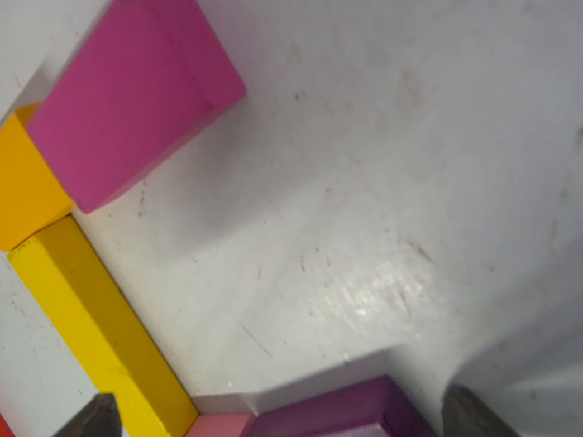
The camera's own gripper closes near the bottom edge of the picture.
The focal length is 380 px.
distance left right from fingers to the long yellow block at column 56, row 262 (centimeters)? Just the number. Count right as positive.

-7.8

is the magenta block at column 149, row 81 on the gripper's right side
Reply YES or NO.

NO.

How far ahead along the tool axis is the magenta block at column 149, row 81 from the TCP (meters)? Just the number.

0.018

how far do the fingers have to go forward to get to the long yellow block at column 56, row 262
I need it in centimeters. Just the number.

4.4

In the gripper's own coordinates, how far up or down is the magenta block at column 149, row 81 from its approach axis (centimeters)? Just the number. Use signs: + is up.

7.3

